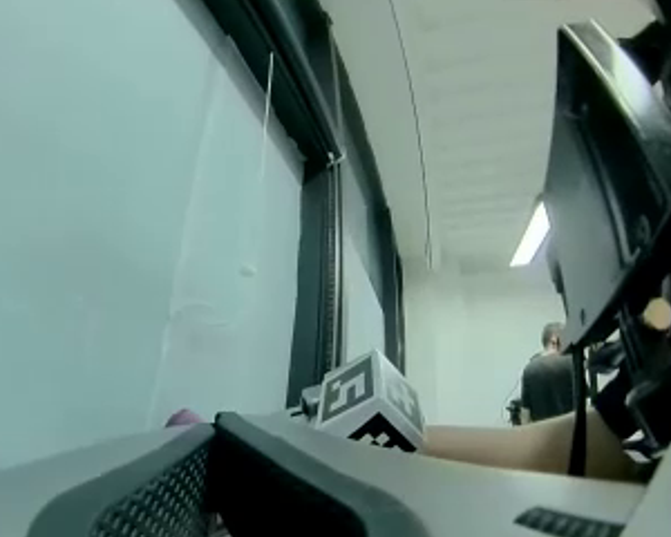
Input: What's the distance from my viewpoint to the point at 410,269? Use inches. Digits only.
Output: 155.8
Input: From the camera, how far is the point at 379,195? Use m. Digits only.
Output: 2.635
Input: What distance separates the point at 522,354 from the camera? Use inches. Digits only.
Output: 143.9
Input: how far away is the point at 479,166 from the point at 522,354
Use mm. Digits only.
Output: 2139
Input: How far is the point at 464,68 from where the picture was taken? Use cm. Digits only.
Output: 188.6
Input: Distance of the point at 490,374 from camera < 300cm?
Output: No
